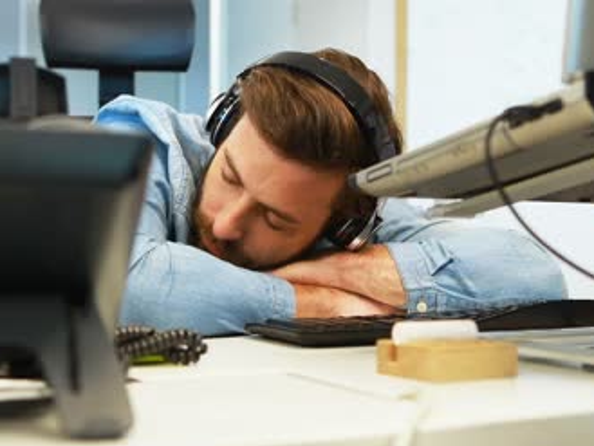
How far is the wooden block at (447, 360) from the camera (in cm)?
66.1
